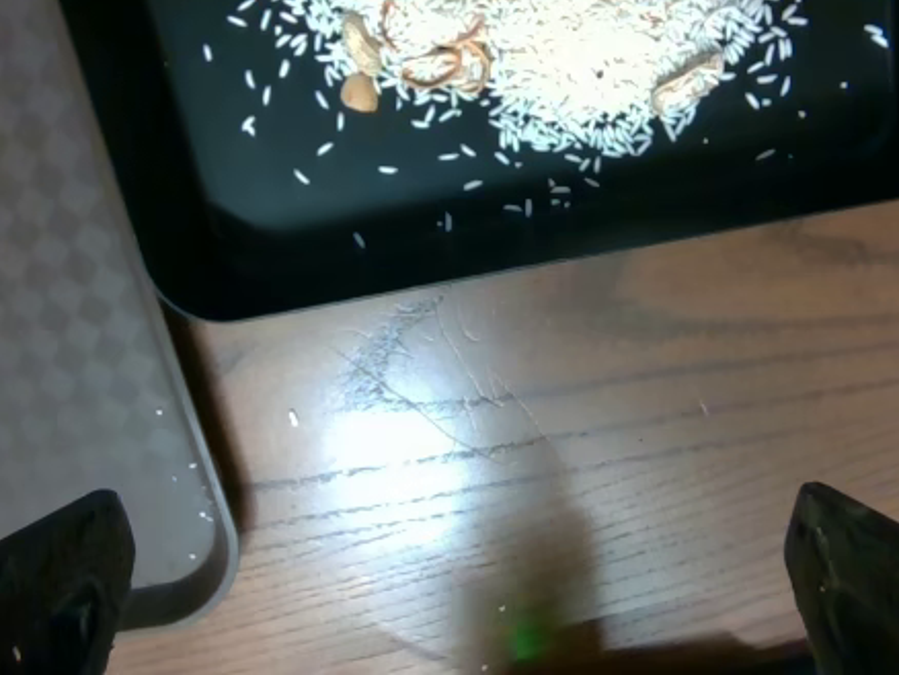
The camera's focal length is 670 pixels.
[INFO] L/R of the black tray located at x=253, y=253 w.r.t. gripper: Left
[INFO] the black tray offset from fingertips along pointing direction: 169 mm
